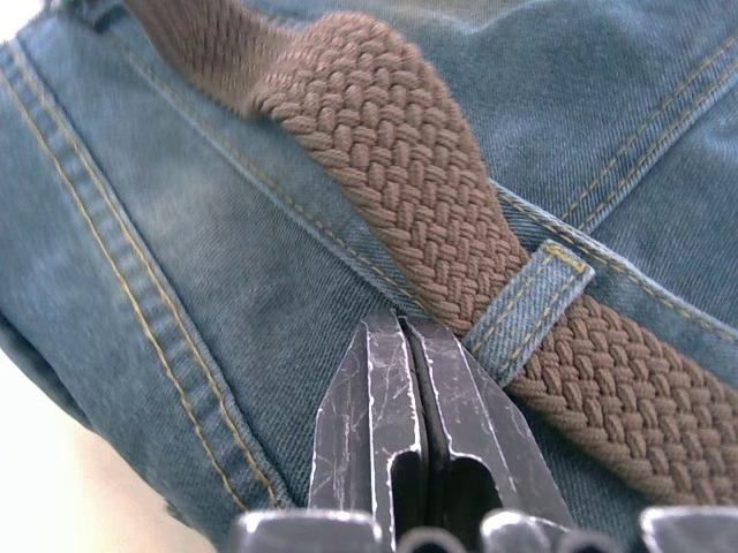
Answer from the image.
[request] what is distance of pixel (x=610, y=206) to the camera
Roughly is fine.
[reply] about 11 cm
[request] What distance is there between pixel (x=571, y=135) and pixel (x=699, y=148)? Roughly is fine.
[reply] about 3 cm
[request] What depth would a depth sensor at the camera report for pixel (x=142, y=307)? Roughly is fine.
[reply] about 11 cm
[request] Give me the depth of pixel (x=571, y=135). Roughly is fine.
[reply] about 12 cm
[request] Is it pixel (x=40, y=527) or pixel (x=91, y=105) that's closer to the camera?
[reply] pixel (x=40, y=527)
[request] Depth to pixel (x=209, y=166), please. Roughly is fine.
[reply] about 13 cm
